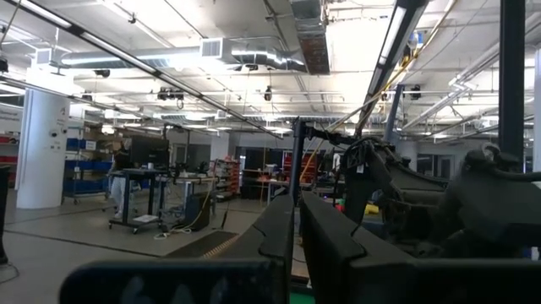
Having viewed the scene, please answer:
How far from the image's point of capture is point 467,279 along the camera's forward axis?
0.036m

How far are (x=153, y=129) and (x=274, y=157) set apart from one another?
279.8cm

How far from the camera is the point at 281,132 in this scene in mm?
5910

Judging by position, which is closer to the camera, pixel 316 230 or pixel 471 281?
pixel 471 281

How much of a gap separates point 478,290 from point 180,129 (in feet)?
20.854

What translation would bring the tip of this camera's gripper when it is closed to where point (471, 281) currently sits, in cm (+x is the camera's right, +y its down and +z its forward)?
(1.6, -0.2, -7.4)

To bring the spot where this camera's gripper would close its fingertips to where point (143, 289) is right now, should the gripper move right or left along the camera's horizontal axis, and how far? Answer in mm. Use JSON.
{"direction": "left", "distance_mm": 27}

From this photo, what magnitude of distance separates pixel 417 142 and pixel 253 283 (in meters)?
6.224

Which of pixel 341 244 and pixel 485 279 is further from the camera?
pixel 341 244

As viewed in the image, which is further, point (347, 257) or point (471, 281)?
point (347, 257)

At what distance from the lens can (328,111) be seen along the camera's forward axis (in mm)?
6307

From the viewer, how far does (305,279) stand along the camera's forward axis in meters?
0.802

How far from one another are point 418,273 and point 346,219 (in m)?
0.043

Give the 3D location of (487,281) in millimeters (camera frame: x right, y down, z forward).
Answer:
(28, 17, 36)

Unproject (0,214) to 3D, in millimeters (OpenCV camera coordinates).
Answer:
(-2940, 636, 2929)

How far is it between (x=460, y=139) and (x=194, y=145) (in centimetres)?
557.6

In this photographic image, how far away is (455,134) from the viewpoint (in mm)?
5441

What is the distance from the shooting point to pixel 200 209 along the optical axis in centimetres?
491.9

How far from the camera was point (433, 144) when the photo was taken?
549.3 cm

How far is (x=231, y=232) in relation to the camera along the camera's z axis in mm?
4534

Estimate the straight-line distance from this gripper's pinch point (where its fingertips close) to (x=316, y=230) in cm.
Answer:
3.1

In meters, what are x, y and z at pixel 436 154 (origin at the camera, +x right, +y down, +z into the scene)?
(3.270, -0.019, 5.462)

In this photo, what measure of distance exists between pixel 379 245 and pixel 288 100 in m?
6.163

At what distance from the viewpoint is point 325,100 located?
19.978 feet
